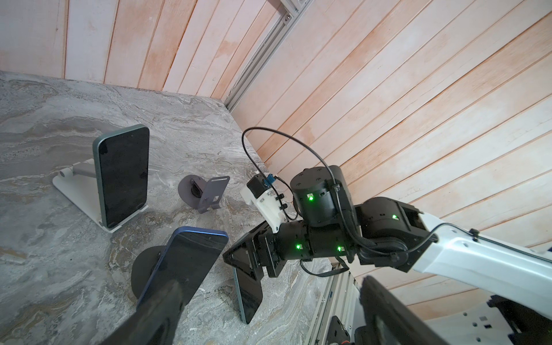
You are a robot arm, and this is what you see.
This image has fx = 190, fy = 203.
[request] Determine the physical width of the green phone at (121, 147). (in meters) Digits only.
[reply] 0.069
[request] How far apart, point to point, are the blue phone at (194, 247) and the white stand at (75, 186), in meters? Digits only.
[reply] 0.223
